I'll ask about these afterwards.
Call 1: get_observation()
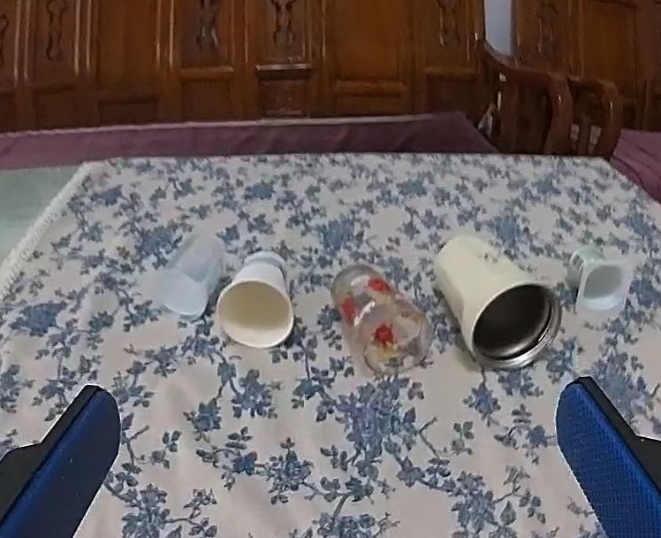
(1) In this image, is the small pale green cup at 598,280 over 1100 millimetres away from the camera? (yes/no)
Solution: no
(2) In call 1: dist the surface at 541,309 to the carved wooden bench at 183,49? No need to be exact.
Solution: approximately 1334 millimetres
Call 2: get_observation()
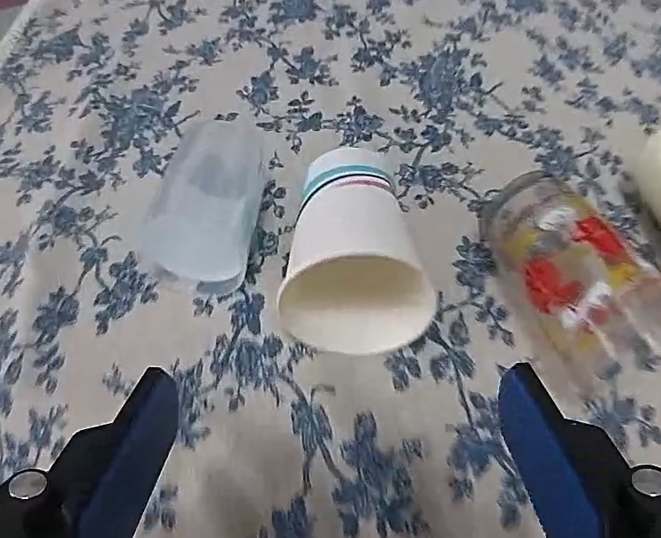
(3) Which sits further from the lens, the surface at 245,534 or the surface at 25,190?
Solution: the surface at 25,190
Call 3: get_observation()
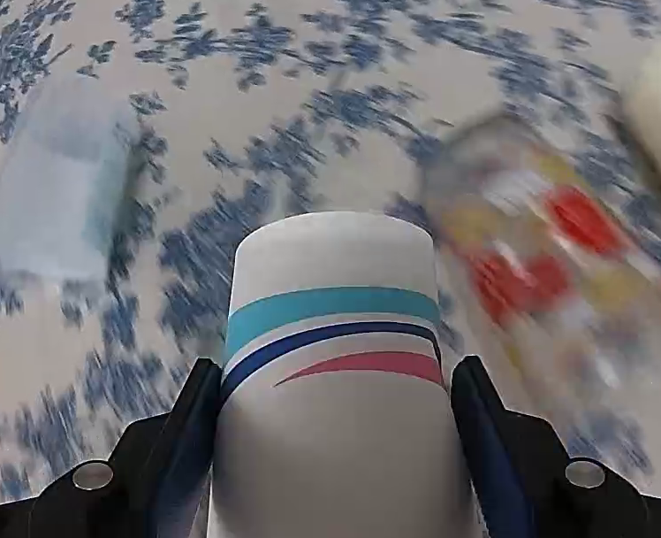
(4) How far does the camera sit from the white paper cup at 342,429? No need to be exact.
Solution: approximately 94 millimetres
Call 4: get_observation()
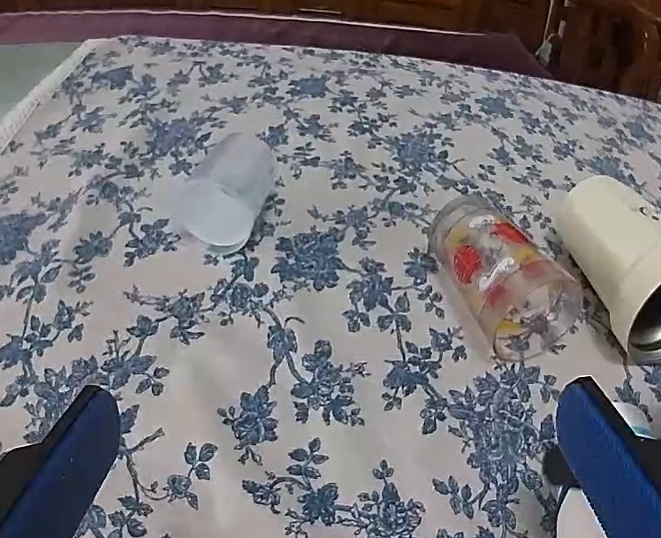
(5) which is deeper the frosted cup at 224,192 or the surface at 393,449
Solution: the frosted cup at 224,192
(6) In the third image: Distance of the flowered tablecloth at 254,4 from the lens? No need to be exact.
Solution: approximately 279 millimetres
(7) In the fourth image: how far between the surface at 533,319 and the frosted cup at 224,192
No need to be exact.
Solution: approximately 223 millimetres
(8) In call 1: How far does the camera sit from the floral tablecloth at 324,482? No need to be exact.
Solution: approximately 376 millimetres
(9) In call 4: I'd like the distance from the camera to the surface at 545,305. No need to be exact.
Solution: approximately 335 millimetres
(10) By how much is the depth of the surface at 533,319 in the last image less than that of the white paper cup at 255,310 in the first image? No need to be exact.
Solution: 143 millimetres
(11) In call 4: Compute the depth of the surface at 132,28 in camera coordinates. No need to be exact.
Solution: approximately 1085 millimetres
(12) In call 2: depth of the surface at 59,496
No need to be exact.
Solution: approximately 69 millimetres
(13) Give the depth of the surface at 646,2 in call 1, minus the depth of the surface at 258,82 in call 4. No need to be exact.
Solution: 819 millimetres
